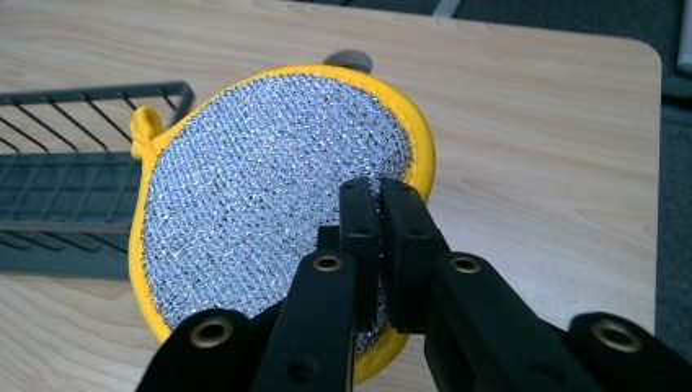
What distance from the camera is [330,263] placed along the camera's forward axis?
74 millimetres

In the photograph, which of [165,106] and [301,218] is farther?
[165,106]

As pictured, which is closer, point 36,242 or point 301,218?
point 301,218

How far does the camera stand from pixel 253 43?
37.2 centimetres

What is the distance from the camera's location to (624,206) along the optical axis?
230 mm

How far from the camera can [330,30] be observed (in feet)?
1.187

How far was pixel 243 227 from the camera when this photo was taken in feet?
0.422

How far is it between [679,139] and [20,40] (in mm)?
1421

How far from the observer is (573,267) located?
0.714 feet

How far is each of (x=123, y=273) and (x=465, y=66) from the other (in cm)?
31.9

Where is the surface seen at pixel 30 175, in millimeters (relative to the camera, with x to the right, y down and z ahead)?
(-295, -19, 329)

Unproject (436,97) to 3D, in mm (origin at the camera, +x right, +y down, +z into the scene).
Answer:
(77, -83, 299)

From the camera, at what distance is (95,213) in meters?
0.298

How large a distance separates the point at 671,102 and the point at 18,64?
57.71 inches

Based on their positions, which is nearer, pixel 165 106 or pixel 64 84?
pixel 165 106

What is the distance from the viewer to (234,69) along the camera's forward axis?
0.356m

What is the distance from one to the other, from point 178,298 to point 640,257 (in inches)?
10.03

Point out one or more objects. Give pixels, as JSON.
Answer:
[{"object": "dark wire rack", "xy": [74, 188]}]
